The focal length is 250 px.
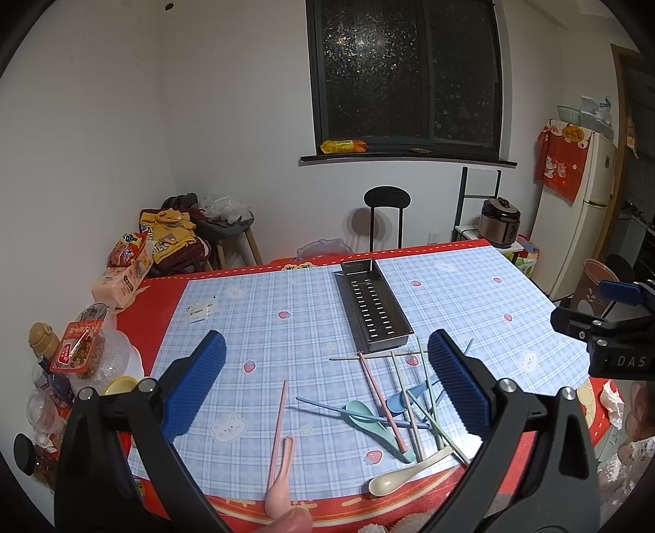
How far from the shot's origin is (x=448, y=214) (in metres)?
1.599

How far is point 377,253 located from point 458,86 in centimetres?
144.9

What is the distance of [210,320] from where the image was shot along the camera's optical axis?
57.1 cm

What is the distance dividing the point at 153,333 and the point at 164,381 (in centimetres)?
62.1

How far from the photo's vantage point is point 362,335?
20.47 inches

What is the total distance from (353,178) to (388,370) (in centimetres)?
117.2

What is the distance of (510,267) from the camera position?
0.681 m

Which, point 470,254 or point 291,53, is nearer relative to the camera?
point 470,254

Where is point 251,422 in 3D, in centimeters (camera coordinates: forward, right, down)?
(35.9, -13.2, 27.3)

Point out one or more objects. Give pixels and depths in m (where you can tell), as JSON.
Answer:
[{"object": "pink spoon", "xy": [280, 480]}, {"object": "table", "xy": [262, 316], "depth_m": 0.584}, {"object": "green spoon", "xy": [368, 421], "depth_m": 0.347}]

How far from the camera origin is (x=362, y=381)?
42.6 cm

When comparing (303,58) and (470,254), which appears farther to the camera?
(303,58)

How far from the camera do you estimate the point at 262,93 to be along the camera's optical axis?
3.513 ft

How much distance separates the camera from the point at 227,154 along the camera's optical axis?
1.210m

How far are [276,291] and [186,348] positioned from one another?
279 millimetres

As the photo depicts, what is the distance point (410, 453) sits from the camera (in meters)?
0.289

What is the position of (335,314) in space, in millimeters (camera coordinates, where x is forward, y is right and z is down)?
(581, 18, 118)

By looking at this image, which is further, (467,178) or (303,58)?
(467,178)
